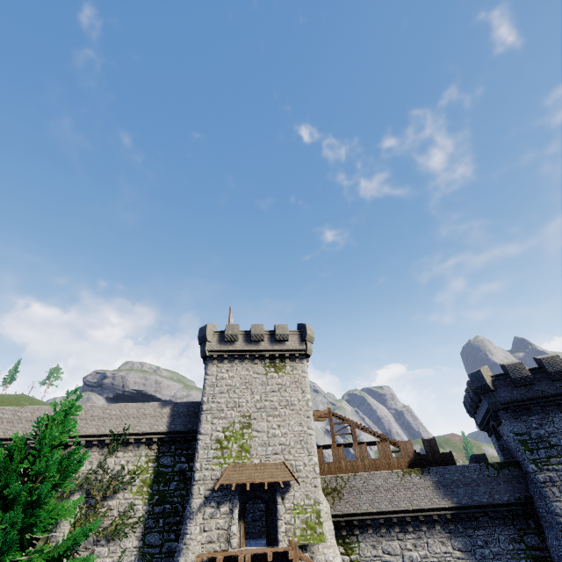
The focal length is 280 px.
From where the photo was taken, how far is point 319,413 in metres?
28.1

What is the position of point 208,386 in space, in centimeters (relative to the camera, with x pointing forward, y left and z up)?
(2566, 661, -966)

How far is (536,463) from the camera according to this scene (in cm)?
2069

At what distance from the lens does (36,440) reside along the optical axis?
8.00 meters

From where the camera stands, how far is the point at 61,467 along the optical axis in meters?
8.42

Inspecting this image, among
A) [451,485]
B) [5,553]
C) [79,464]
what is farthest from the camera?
[451,485]

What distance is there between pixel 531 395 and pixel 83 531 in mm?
29574

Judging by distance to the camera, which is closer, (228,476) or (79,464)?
(79,464)

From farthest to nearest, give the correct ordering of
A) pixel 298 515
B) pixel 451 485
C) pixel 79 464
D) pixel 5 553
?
pixel 451 485 → pixel 298 515 → pixel 79 464 → pixel 5 553

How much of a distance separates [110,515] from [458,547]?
26.2m

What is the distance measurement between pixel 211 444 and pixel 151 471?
6.07m

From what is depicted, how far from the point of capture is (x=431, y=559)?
20.3 metres

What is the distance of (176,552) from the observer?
19078 mm

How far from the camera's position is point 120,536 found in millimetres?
20906

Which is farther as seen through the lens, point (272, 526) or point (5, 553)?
point (272, 526)

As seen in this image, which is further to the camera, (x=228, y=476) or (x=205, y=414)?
(x=205, y=414)

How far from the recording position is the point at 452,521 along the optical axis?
21.3 m

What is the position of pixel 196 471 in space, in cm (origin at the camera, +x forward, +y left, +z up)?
(2162, 652, -1470)

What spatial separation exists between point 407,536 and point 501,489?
26.8ft

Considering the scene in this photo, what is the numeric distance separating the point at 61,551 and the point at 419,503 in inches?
959

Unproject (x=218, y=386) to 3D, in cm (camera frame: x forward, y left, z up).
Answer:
(2573, 575, -969)

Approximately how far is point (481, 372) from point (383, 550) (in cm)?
1593

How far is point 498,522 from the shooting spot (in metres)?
20.9
